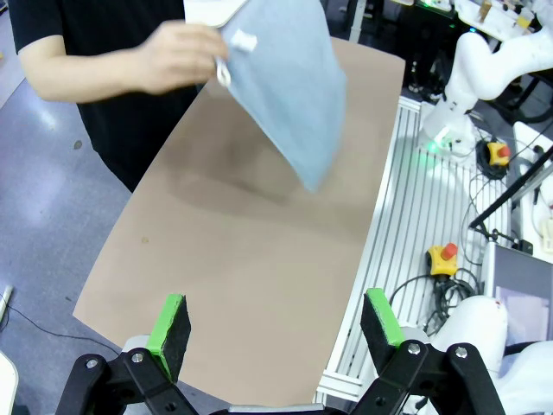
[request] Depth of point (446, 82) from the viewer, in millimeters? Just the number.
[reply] 2006
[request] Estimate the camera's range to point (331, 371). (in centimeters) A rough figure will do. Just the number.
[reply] 73
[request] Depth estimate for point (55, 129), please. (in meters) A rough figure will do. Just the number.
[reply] 2.03
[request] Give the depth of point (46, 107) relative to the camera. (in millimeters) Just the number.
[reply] 2146
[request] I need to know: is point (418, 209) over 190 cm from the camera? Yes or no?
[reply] no
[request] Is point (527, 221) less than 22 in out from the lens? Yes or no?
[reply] no
